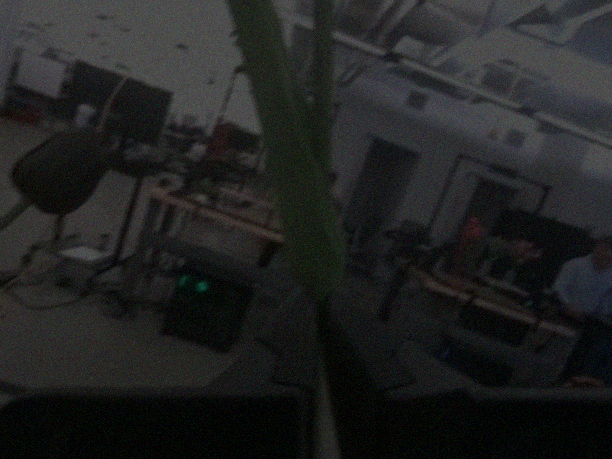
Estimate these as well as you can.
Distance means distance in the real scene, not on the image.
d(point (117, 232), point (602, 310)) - 13.1 ft
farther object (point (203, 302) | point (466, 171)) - point (466, 171)
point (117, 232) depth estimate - 11.2 ft
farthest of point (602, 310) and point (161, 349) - point (602, 310)
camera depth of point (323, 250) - 0.3 ft
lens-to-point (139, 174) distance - 9.4 ft
